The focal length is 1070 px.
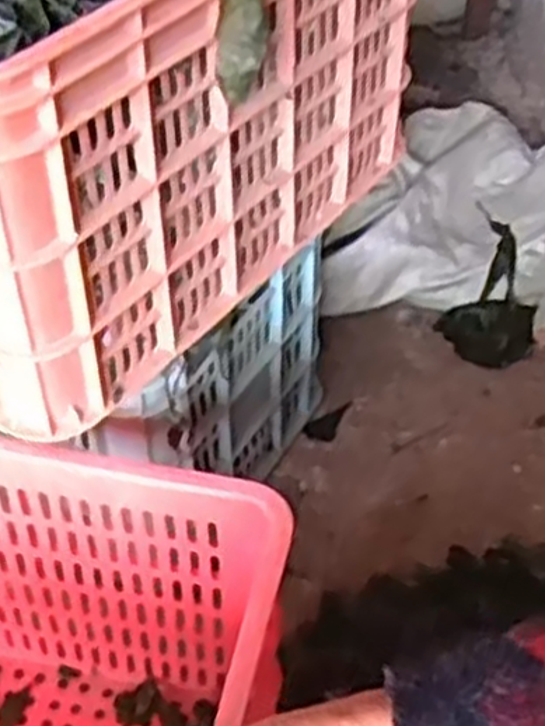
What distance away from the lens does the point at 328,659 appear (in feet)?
2.892

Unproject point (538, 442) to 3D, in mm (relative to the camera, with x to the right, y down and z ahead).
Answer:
(278, 84, 1122)

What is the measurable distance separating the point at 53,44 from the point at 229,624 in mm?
455

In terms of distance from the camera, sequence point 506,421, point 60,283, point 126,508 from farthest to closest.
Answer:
point 506,421 > point 126,508 > point 60,283

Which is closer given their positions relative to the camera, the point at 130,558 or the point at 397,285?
the point at 130,558

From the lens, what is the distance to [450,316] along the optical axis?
1.267m

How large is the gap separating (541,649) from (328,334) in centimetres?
88.9

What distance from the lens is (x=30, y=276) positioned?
2.237 ft

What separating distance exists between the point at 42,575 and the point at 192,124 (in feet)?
1.214

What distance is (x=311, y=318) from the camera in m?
1.078

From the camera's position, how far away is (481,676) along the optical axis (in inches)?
14.44

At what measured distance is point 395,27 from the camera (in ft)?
3.071

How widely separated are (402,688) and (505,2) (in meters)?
1.640

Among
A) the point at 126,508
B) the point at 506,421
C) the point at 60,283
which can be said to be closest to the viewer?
the point at 60,283

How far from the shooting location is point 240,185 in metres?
0.837

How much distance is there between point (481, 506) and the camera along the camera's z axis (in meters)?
1.073

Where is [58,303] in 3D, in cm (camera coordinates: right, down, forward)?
(-14.2, -3.9, 71.0)

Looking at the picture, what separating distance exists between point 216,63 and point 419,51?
1.010m

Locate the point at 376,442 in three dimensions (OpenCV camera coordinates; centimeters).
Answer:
(11.0, 8.6, 114.2)

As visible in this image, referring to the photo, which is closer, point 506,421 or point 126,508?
point 126,508

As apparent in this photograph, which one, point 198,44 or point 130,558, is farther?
point 130,558

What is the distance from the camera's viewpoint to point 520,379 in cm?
119.4
